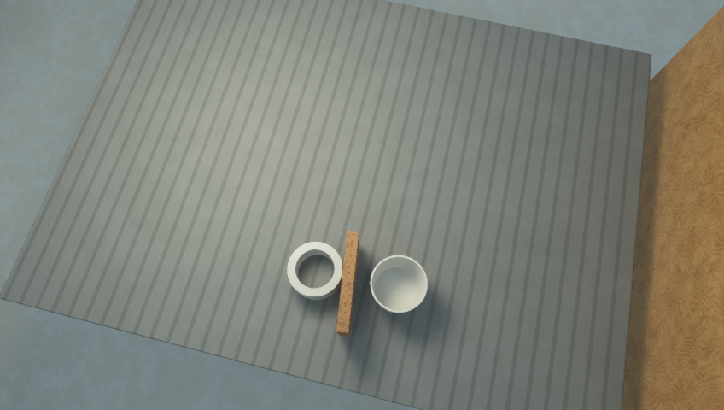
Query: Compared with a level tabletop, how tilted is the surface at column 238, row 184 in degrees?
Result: Roughly 0°.
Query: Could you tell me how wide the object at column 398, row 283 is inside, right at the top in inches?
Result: Roughly 4.0 in.
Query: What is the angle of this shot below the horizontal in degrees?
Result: Roughly 72°.
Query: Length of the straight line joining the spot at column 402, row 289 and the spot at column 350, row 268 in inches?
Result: Roughly 5.7 in.
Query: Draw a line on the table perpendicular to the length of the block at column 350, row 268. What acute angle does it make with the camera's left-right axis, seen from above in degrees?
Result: Roughly 6°.
